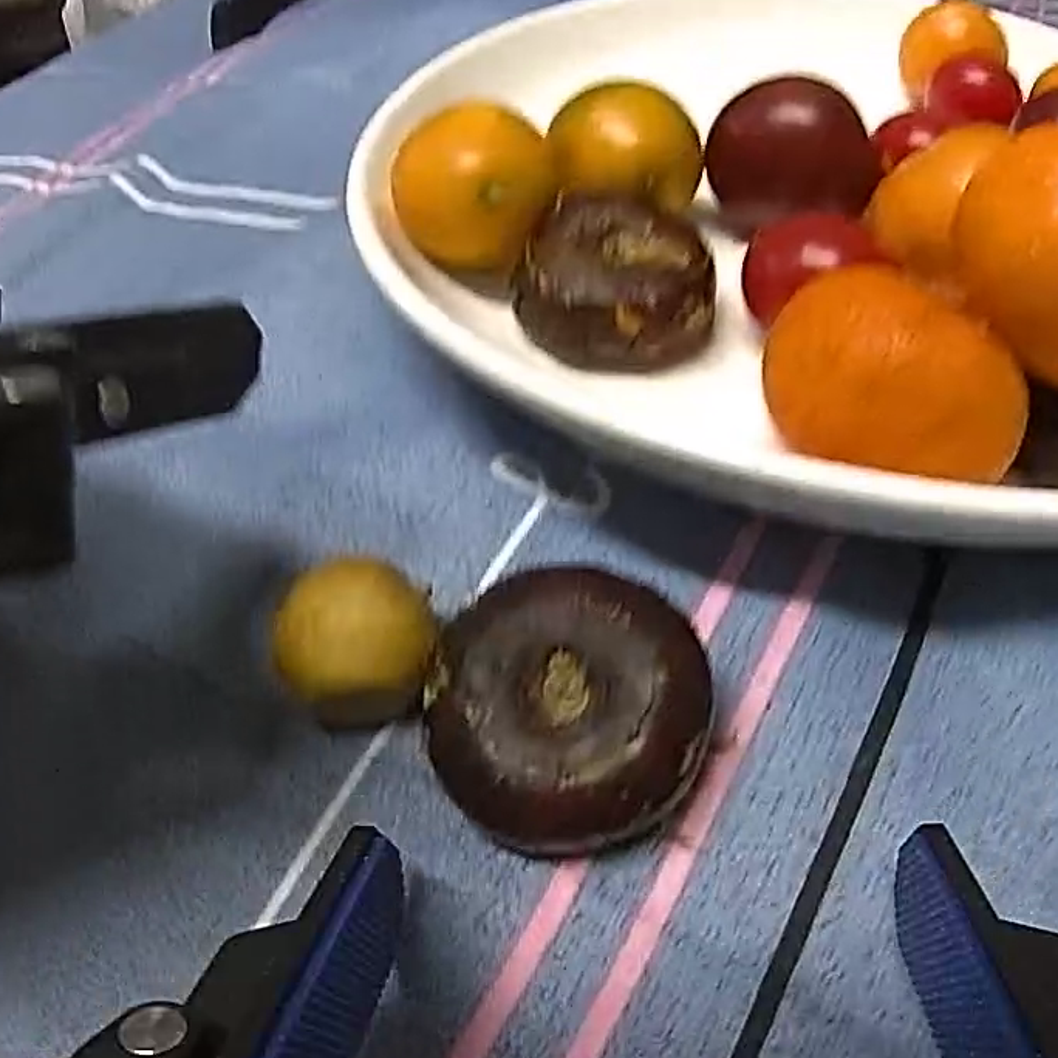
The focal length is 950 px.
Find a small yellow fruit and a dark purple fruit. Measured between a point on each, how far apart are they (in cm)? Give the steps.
Small yellow fruit: at (358, 631), depth: about 13.5 cm
Dark purple fruit: at (573, 689), depth: about 12.9 cm
Offset in the image plane: about 3.3 cm
Depth offset = 13.5 - 12.9 = 0.6 cm
Straight-line distance = sqrt(offset in the image plane^2 + depth offset^2) = sqrt(3.3^2 + 0.6^2) = 3.4 cm
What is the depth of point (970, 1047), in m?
0.087
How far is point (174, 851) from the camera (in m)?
0.135
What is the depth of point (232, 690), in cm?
15.3
